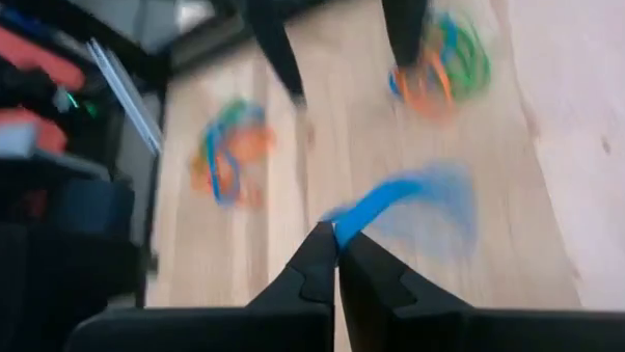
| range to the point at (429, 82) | 29.2cm. |
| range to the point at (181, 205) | 41.2cm. |
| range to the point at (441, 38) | 29.5cm. |
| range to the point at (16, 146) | 89.6cm. |
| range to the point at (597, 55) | 23.8cm. |
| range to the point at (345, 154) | 31.7cm. |
